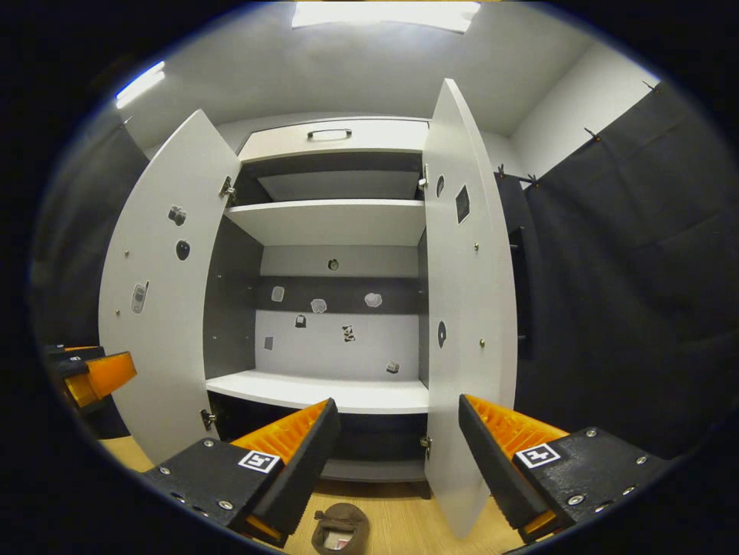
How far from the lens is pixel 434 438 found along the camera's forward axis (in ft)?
1.009

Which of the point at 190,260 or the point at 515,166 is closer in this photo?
the point at 190,260

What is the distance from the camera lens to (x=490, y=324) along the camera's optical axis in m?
0.176

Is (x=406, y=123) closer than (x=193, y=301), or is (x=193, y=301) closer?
(x=193, y=301)

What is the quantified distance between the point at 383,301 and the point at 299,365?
33.6 cm

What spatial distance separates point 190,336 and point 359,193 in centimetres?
64.1

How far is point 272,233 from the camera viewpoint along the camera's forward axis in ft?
2.176

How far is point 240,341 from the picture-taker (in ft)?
1.972

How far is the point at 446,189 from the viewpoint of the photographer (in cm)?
32.2

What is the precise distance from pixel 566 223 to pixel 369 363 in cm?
99.9

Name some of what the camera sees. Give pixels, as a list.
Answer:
- shoe (339, 528)

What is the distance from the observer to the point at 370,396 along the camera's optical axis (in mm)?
461

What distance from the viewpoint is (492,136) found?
66.74 inches

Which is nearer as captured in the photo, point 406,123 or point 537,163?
point 406,123

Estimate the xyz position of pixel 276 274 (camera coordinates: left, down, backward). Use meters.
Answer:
(0.294, -0.011, -0.741)

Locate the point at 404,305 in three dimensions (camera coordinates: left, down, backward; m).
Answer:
(-0.102, 0.094, -0.712)

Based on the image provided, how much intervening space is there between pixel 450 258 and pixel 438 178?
0.174 metres

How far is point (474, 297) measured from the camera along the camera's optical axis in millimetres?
215
